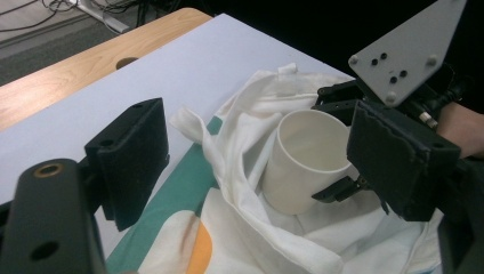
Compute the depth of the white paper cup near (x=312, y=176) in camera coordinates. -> Around 21.3 centimeters.
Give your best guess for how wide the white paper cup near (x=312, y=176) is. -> Around 6.7 centimeters.
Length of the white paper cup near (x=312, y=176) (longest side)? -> Around 11.3 centimeters.
